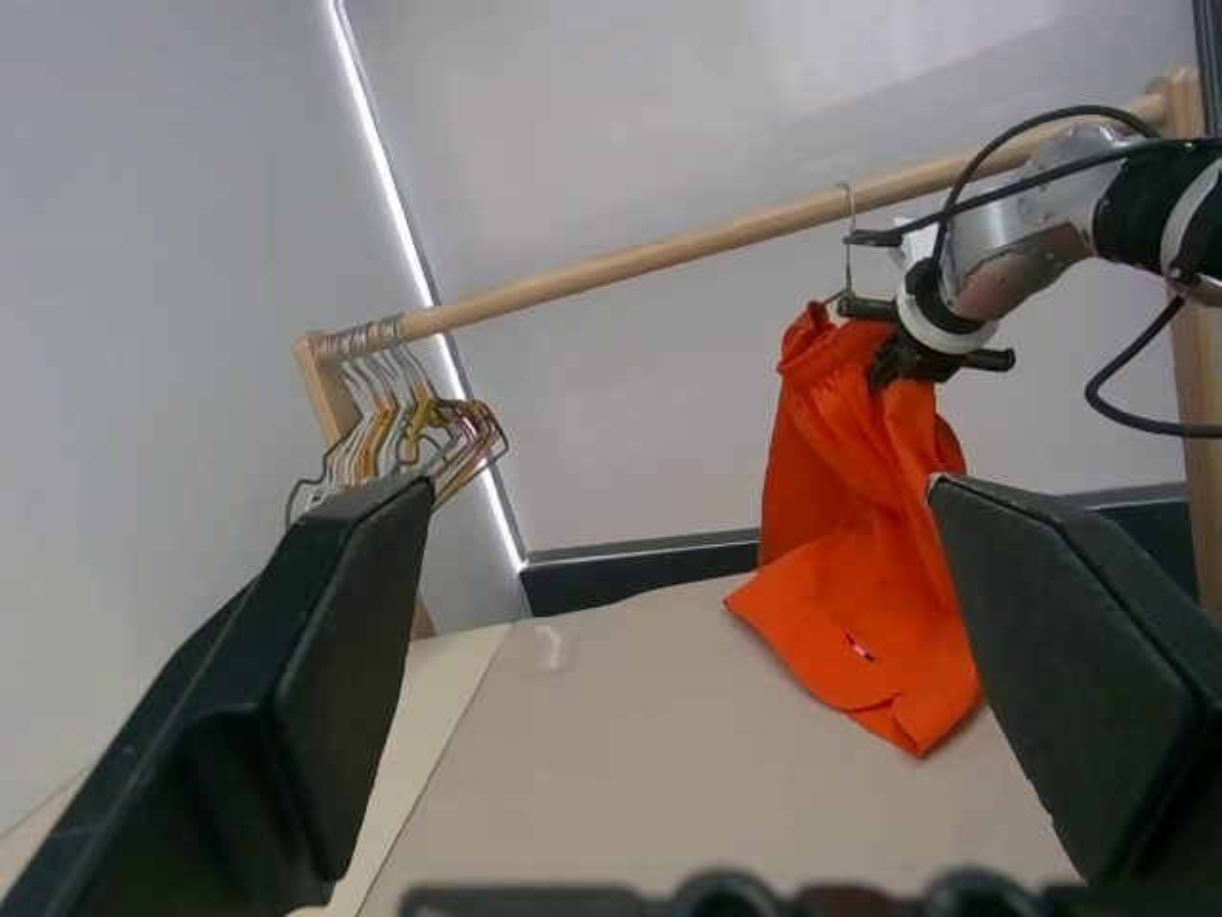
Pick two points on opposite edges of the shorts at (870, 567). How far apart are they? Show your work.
True size: about 22.6 cm
Endpoints: (840, 709), (911, 379)
Apparent size = sqrt((911 - 840)^2 + (709 - 379)^2) = 338 px
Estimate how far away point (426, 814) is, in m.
0.504
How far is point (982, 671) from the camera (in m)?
0.093
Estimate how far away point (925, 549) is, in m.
0.538
